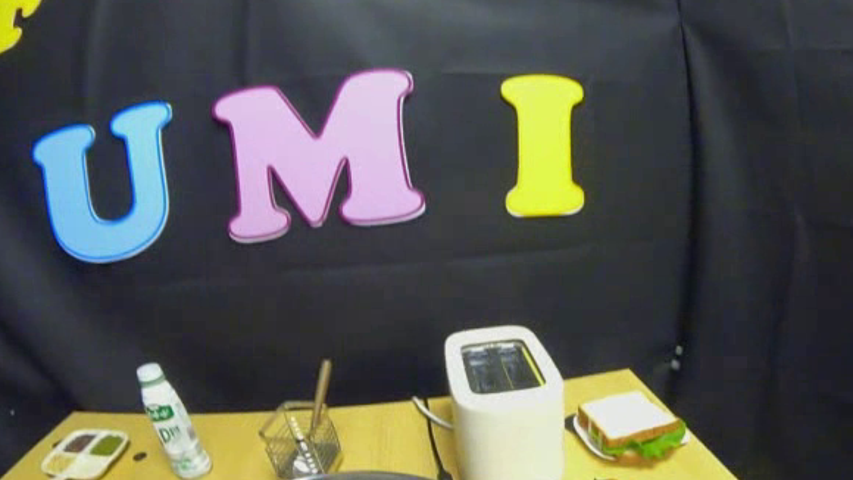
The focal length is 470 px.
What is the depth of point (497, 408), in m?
0.48
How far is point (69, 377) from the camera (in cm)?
75.6
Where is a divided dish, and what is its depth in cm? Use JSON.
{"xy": [86, 454], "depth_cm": 58.0}
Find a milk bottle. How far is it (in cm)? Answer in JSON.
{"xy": [171, 420], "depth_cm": 55.4}
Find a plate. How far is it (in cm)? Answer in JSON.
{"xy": [583, 436], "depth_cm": 61.4}
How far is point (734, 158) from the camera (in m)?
0.86
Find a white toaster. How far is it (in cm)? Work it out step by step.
Position in the image: (500, 410)
Edges: (452, 412), (565, 412)
Apparent size = 565 - 452 = 113 px
Real size ≈ 12.4 cm
Distance from the camera = focal length × real size / apparent size = 470 × 12.4 / 113 = 51.6 cm
